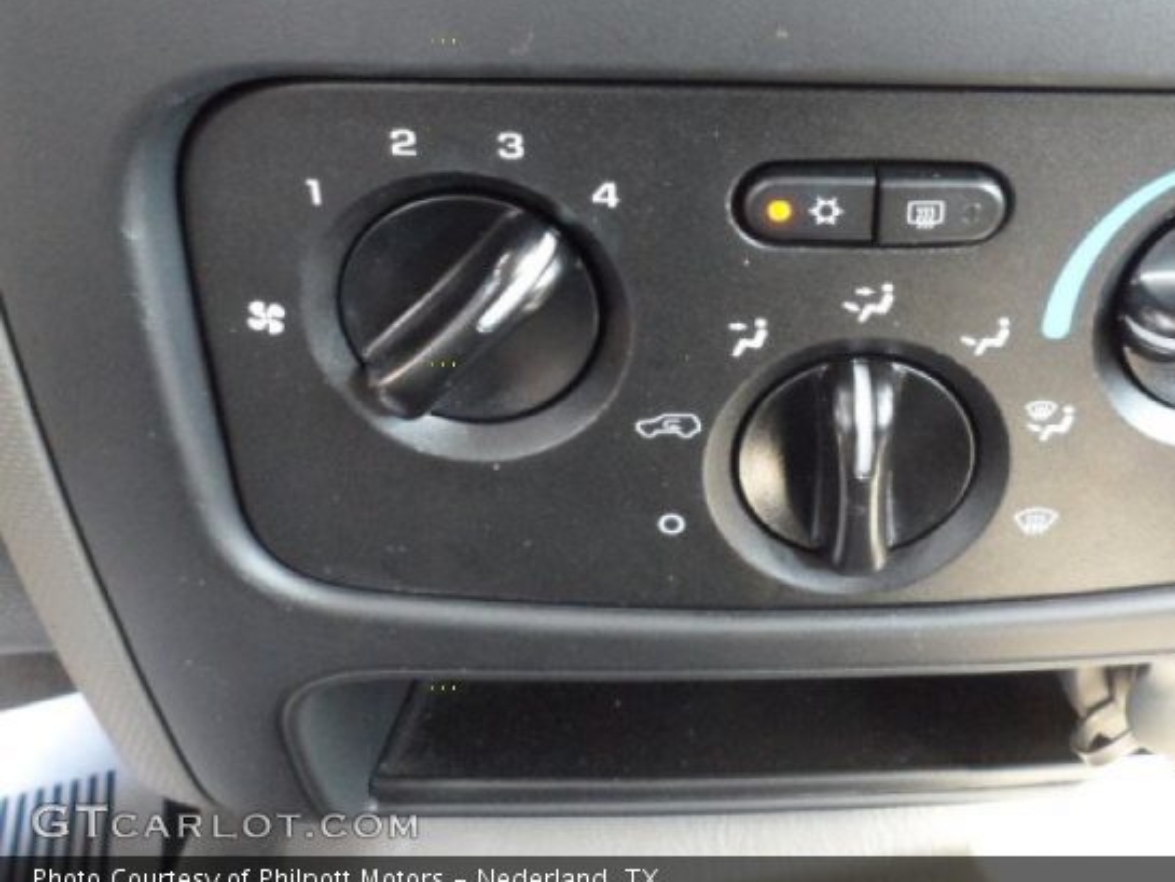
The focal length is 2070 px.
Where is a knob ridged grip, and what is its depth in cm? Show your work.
Pixel: (468, 309)
Endpoints: (341, 294), (598, 326)
Size in the image = √((598 - 341)² + (326 - 294)²) = 259 px
Real size ≈ 3.8 cm
Depth = focal length · real size / size in the image = 2070 · 3.8 / 259 = 30.4 cm
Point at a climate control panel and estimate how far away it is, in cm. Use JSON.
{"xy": [820, 333], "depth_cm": 30.9}
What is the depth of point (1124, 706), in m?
0.367
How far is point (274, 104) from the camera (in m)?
0.291
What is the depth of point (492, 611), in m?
0.328
